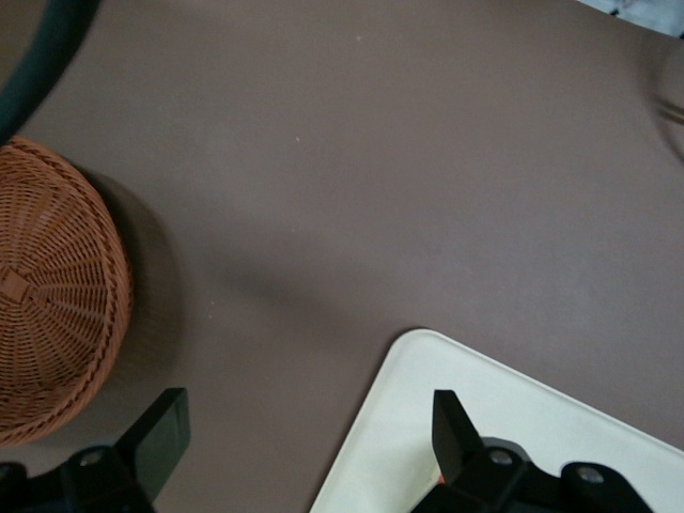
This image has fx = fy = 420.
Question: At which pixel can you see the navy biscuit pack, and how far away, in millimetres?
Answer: I don't see any navy biscuit pack in this image.

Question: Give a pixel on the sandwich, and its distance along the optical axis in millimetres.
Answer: I don't see any sandwich in this image.

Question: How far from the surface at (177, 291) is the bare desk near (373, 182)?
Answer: 225 mm

